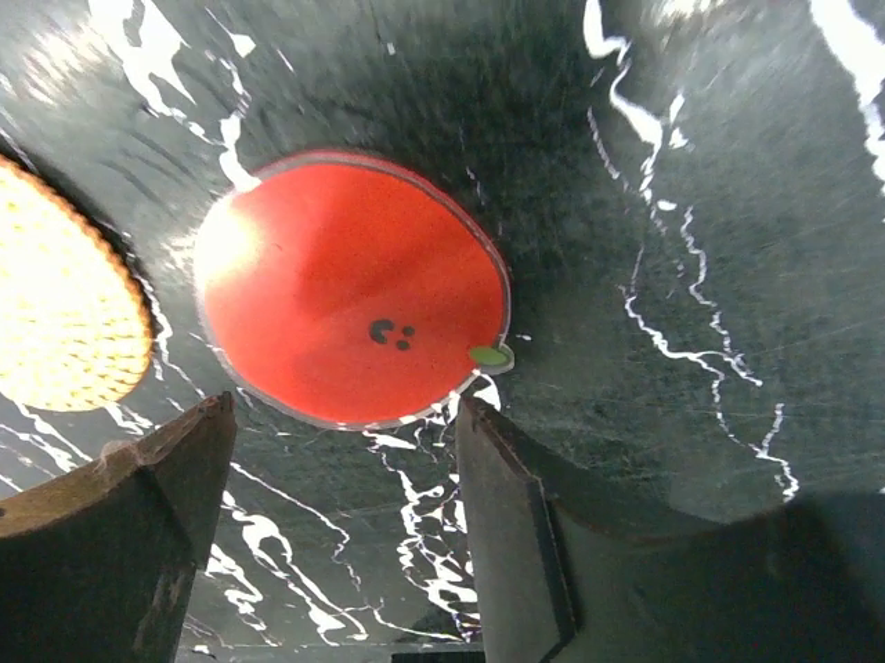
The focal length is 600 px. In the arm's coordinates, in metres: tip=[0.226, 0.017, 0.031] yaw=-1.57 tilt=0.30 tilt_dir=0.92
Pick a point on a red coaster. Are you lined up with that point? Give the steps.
Red coaster: at (351, 276)
Where the gripper would land: (360, 354)
Error right in the picture ≈ -0.002 m
Error up in the picture ≈ 0.025 m
Picture right, in the arm's axes = (cos(yaw), sin(yaw)) = (cos(-1.57), sin(-1.57)) = (0.001, -1.000)
Picture up, in the arm's axes = (-sin(yaw), cos(yaw)) = (1.000, 0.001)
Move = error right × picture right + error up × picture up = -0.002 × (0.001, -1.000) + 0.025 × (1.000, 0.001) = (0.025, 0.002) m
New position = tip + move = (0.226, 0.017) + (0.025, 0.002) = (0.251, 0.019) m
Length of the move = √(0.025² + 0.002²) = 0.025 m
Lined up (within 0.02 m)? 0.025 ≥ 0.02, so no
